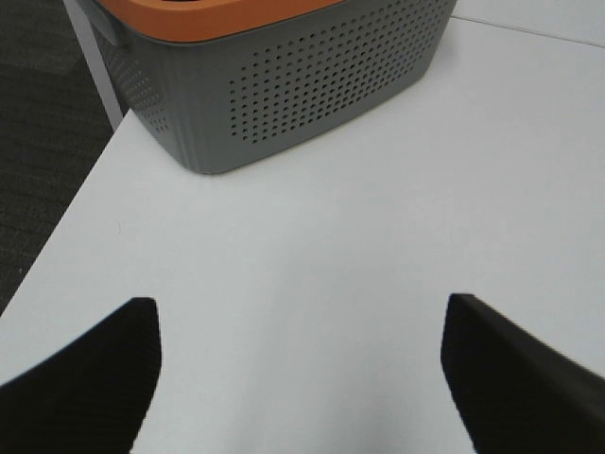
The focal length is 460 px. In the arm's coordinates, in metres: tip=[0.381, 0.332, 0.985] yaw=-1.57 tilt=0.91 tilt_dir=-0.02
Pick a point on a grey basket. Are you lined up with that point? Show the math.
Grey basket: at (232, 99)
Going straight down, the gripper lands at: (279, 434)
Offset right in the picture ≈ -0.048 m
Offset up in the picture ≈ 0.237 m
Picture right, in the arm's axes = (cos(yaw), sin(yaw)) = (cos(-1.57), sin(-1.57)) = (0.001, -1.000)
Picture up, in the arm's axes = (-sin(yaw), cos(yaw)) = (1.000, 0.001)
Move = offset right · picture right + offset up · picture up = -0.048 · (0.001, -1.000) + 0.237 · (1.000, 0.001) = (0.237, 0.048) m
New position = tip + move = (0.381, 0.332) + (0.237, 0.048) = (0.618, 0.380) m
Distance to move = √(0.237² + 0.048²) = 0.242 m
Lined up (within 0.02 m)? 0.242 ≥ 0.02, so no
